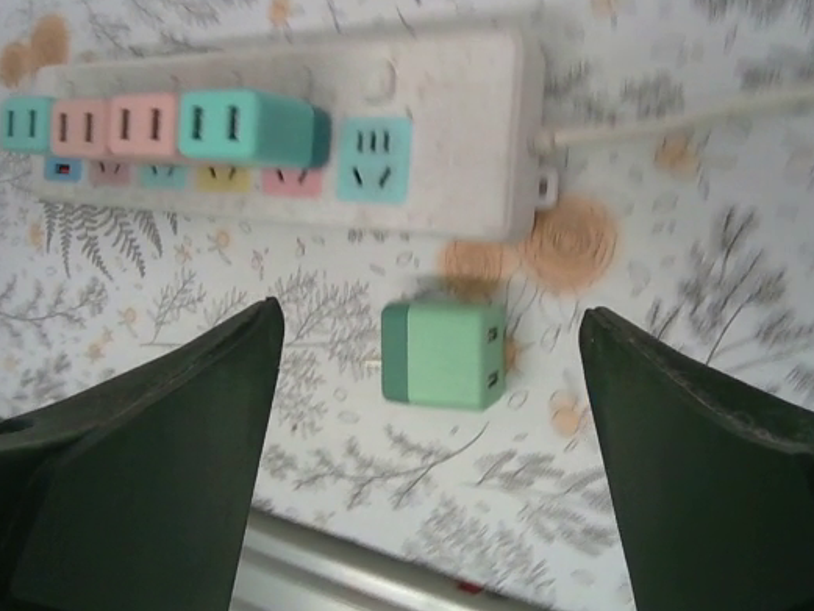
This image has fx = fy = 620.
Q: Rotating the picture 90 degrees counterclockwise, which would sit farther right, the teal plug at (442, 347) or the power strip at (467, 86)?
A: the teal plug
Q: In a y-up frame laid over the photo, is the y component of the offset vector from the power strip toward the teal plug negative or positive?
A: negative
